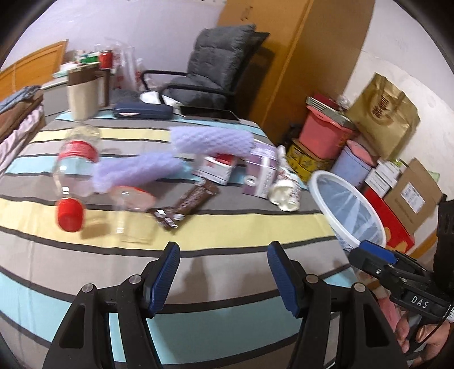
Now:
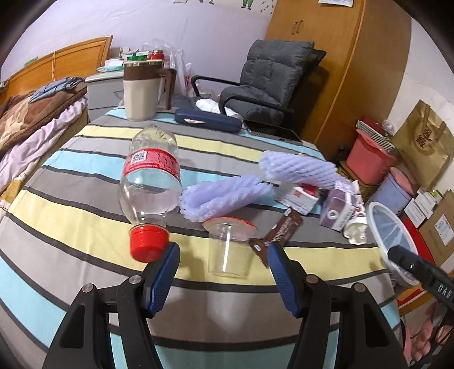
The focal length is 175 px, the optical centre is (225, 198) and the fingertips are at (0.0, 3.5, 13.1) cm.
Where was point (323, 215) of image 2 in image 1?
[243, 183]
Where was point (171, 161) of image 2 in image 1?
[88, 148]
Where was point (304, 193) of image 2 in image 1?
[216, 162]
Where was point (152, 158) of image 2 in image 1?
[73, 148]
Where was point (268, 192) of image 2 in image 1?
[179, 166]
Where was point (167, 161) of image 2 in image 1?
[85, 148]
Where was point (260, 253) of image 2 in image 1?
[161, 220]
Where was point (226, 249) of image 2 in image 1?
[133, 219]
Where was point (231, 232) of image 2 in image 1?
[129, 200]
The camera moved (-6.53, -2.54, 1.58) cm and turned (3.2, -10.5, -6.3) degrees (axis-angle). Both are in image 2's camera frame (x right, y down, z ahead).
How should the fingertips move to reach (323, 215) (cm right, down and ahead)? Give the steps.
Match in image 1: (243, 183)
Lens distortion: too large to triangulate
Depth ≈ 21.1 cm
Right of the camera ≈ 13.4 cm
Down from the camera ≈ 2.3 cm
From the fingertips = (right, down, depth) − fingertips = (13.4, 2.3, 21.1) − (0.0, 3.5, 13.1) = (13.4, -1.2, 8.0) cm
If I closed now, would that point be between the fingertips? no
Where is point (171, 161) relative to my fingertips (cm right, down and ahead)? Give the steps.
Match in image 1: (88, 148)
Lens distortion: too large to triangulate
Depth ≈ 15.0 cm
Right of the camera ≈ -4.8 cm
Down from the camera ≈ -3.4 cm
From the fingertips = (right, down, depth) − fingertips = (-4.8, -3.4, 15.0) − (0.0, 3.5, 13.1) = (-4.8, -6.9, 1.9) cm
If I closed now, would that point be between the fingertips? no
